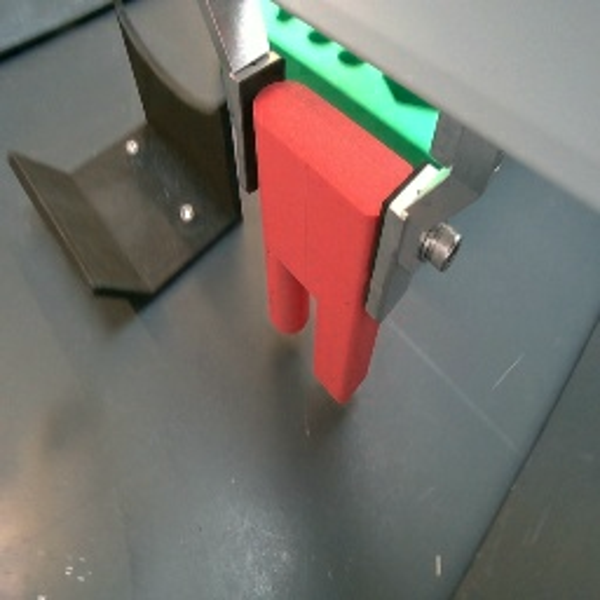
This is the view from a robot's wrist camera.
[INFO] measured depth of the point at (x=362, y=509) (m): 0.187
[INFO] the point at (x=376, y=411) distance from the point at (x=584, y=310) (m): 0.153
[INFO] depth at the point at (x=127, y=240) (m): 0.255
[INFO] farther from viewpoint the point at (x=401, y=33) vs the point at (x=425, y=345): point at (x=425, y=345)
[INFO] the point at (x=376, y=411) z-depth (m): 0.210
